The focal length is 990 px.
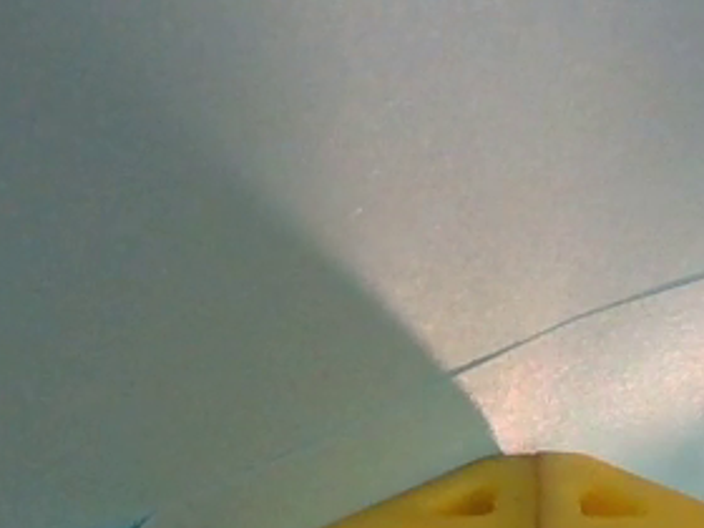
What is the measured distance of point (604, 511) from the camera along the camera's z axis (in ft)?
0.264

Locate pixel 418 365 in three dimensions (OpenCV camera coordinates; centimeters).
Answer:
(0.5, 0.8, 7.9)

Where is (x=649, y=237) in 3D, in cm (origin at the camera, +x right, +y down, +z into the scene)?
(2.9, -0.2, 9.4)

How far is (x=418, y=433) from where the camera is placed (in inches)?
3.24

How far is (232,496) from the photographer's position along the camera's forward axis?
71mm

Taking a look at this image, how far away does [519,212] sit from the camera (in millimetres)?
79

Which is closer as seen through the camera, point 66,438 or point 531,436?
point 66,438

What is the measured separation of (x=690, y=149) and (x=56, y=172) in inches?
2.48

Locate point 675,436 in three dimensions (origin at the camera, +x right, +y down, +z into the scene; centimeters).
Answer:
(3.9, 2.1, 11.8)

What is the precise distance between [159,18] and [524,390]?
0.172ft

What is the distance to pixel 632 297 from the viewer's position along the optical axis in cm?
9.7

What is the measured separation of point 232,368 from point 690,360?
6.6 cm

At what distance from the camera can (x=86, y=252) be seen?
0.182 ft

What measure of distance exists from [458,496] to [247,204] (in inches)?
1.39

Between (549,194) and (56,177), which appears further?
(549,194)

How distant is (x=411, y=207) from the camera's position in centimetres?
7.0

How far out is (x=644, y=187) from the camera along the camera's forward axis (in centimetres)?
9.0

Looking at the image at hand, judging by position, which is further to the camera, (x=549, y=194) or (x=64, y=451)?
(x=549, y=194)

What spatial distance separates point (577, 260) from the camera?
87 millimetres
